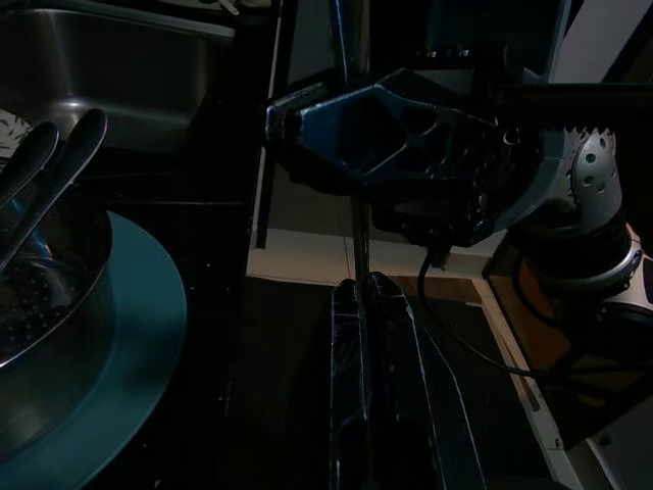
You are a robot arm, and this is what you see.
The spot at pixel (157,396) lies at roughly 194mm from the camera.
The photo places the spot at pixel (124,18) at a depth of 619mm.
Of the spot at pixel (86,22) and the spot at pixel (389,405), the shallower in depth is the spot at pixel (389,405).
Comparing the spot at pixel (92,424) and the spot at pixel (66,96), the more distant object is the spot at pixel (66,96).
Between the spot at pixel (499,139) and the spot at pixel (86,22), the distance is 698mm.
